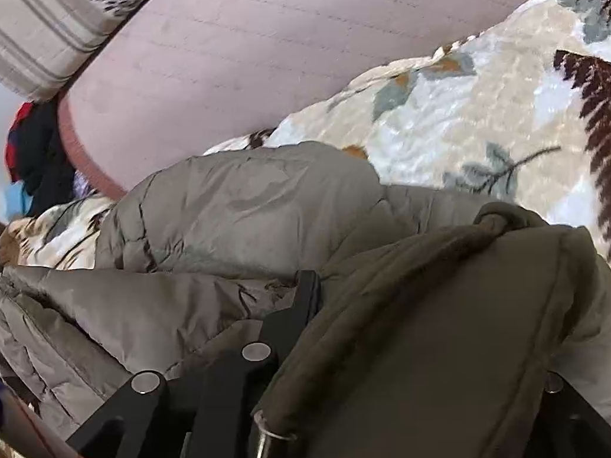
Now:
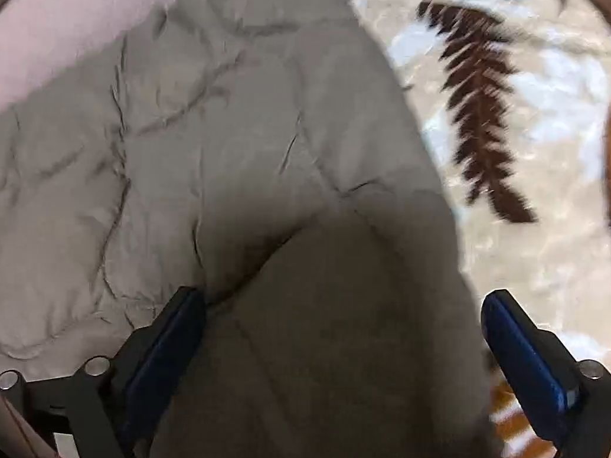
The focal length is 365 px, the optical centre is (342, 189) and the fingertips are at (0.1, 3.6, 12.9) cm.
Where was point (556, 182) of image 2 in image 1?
out of view
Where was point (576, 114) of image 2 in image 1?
out of view
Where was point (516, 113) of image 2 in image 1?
out of view
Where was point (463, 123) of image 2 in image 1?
[602, 187]
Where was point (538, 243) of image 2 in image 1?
out of view
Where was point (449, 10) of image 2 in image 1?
[582, 63]
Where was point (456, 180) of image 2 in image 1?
[599, 240]
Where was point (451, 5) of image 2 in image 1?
[584, 57]
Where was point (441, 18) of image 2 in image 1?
[575, 71]
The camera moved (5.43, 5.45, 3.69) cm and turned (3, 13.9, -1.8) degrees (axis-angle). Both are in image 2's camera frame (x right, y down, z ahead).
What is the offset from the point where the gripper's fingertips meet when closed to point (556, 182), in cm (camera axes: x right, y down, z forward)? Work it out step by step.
In image 1: out of view, so can't triangulate
Estimated depth ≈ 17.2 cm
Right of the camera ≈ 11.5 cm
Down from the camera ≈ -0.4 cm
From the fingertips = (right, down, depth) − fingertips = (11.5, -0.4, 17.2) − (0.1, 3.6, 12.9) = (11.4, -4.0, 4.3) cm
Would the fingertips close on that exact spot? no
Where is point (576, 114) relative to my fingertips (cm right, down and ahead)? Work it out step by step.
In image 1: out of view, so can't triangulate
Estimated depth ≈ 18.7 cm
Right of the camera ≈ 14.4 cm
Down from the camera ≈ -4.6 cm
From the fingertips = (right, down, depth) − fingertips = (14.4, -4.6, 18.7) − (0.1, 3.6, 12.9) = (14.3, -8.2, 5.8) cm
Would the fingertips close on that exact spot? no
